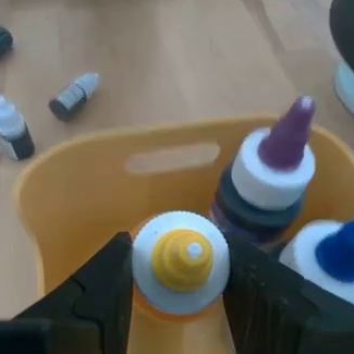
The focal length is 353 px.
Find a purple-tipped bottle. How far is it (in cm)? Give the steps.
Position in the image: (277, 163)
Opposite edges: (239, 151), (308, 180)
Size in pixels = √((308 − 239)² + (180 − 151)²) = 75 px
Real size ≈ 2.6 cm
Depth = focal length × real size / size in pixels = 353 × 2.6 / 75 = 12.2 cm
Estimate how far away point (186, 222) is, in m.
0.100
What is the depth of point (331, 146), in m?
0.153
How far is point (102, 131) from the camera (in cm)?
27.0
